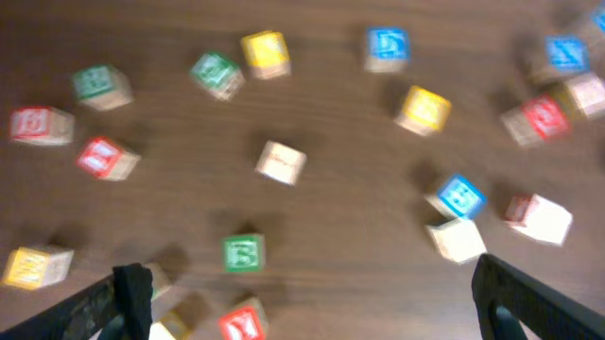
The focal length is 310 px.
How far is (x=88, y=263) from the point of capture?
0.996 feet

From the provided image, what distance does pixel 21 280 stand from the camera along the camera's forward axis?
0.879ft

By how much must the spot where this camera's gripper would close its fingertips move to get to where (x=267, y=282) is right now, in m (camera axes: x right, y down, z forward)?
(-0.035, 0.076, 0.205)

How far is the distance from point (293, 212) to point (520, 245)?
8.97 inches

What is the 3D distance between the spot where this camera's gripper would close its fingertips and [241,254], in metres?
0.19

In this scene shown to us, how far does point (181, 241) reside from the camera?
30.6 cm

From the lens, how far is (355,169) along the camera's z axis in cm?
31.4

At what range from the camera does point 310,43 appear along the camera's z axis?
0.33m

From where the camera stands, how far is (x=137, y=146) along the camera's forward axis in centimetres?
31.9

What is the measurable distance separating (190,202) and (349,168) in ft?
0.54

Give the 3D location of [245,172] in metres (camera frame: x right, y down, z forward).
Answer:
(-0.060, 0.002, 0.315)

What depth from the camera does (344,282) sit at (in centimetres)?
29.9

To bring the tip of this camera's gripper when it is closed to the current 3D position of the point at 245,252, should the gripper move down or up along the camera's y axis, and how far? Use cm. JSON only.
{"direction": "down", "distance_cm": 4.0}

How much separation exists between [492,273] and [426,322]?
250 millimetres

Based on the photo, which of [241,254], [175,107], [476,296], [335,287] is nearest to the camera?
[476,296]

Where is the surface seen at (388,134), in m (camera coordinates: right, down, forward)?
(0.087, -0.037, 0.318)

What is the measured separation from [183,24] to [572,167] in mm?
438

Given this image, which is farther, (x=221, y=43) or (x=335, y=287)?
(x=221, y=43)

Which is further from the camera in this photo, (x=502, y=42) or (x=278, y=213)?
(x=502, y=42)

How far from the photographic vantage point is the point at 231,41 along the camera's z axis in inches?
13.11

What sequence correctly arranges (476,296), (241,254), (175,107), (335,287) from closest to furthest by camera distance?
(476,296)
(241,254)
(335,287)
(175,107)

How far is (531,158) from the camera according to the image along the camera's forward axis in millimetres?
313

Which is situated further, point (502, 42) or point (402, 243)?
point (502, 42)

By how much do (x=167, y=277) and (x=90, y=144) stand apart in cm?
16.2

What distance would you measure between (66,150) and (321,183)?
27.0cm

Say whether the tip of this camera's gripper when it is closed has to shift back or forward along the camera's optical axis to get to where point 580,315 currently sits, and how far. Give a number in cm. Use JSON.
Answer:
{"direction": "back", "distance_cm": 3.3}

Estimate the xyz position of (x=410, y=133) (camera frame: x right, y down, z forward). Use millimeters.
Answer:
(111, -38, 318)
